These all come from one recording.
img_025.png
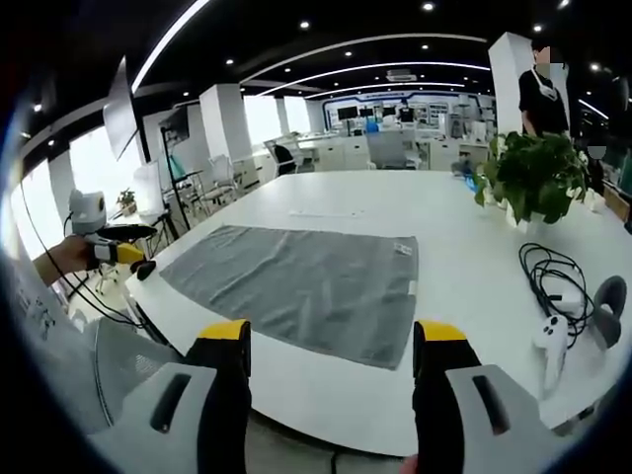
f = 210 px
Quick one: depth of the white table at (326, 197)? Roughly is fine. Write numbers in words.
Eighty-seven centimetres
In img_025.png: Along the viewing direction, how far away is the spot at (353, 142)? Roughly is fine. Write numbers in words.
Two hundred seventy-two centimetres
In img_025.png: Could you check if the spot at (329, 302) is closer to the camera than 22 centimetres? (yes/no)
No
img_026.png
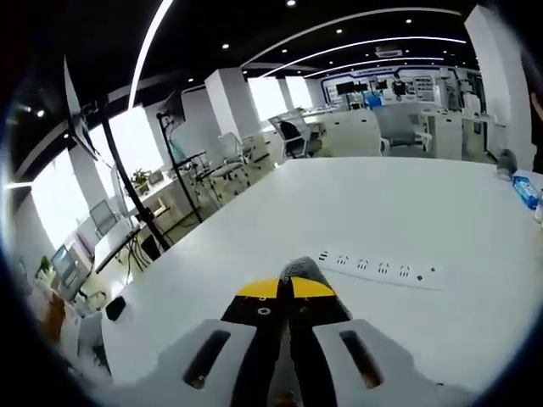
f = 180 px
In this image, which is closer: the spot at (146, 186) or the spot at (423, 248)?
The spot at (423, 248)
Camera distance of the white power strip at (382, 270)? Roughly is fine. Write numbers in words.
Twenty-seven centimetres
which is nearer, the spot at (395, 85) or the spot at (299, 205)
The spot at (299, 205)
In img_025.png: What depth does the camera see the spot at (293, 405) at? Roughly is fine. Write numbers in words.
Twenty centimetres
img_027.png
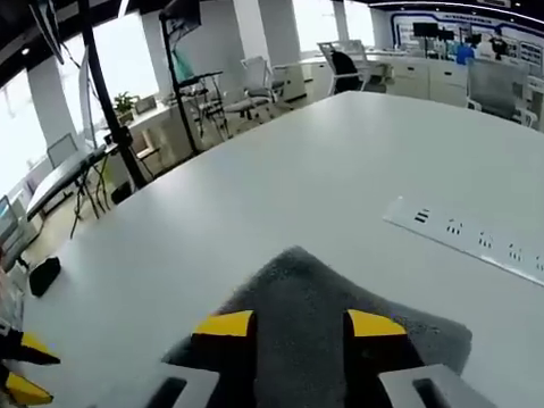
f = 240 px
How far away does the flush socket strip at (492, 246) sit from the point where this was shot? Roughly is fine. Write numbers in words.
Seventeen centimetres
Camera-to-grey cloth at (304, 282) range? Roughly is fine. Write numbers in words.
Twenty-one centimetres
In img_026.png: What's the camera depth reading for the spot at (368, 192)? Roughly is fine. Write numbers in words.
Fifty centimetres
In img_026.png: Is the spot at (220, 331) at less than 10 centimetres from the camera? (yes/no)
Yes
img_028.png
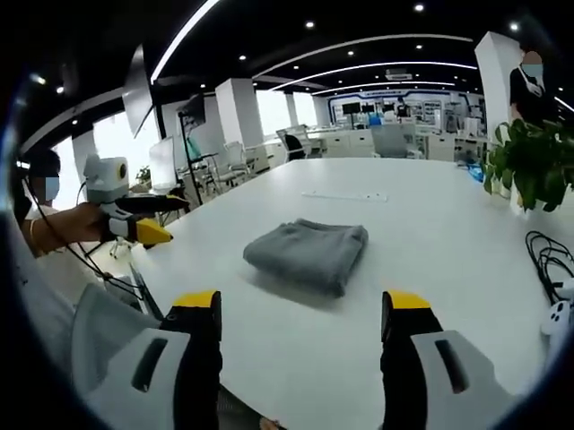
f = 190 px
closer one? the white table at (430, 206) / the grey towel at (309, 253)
The grey towel
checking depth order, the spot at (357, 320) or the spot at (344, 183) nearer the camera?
The spot at (357, 320)
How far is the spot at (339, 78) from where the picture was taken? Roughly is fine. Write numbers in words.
Five hundred forty-two centimetres
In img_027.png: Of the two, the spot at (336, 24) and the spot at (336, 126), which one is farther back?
The spot at (336, 24)
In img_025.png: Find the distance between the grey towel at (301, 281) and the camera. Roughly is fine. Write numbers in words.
Forty-three centimetres
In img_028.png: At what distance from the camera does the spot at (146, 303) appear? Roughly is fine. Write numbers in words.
Thirty-one centimetres
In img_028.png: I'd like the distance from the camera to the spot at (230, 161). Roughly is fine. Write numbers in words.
Three hundred forty-four centimetres
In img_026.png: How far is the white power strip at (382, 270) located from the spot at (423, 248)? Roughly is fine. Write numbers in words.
Eleven centimetres
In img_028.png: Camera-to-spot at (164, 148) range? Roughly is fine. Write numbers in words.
Seventy-four centimetres
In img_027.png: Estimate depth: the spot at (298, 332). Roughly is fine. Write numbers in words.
Sixteen centimetres
